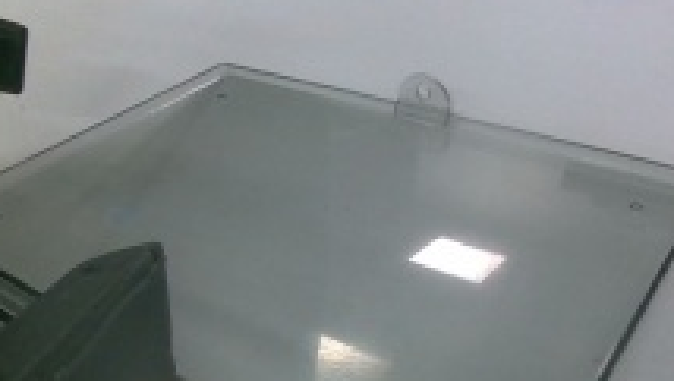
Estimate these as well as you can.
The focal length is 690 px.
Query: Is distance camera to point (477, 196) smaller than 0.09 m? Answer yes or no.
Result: No
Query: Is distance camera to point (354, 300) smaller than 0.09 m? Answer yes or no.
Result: No
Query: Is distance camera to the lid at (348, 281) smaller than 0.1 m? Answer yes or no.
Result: No
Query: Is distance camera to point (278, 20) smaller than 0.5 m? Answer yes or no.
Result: Yes
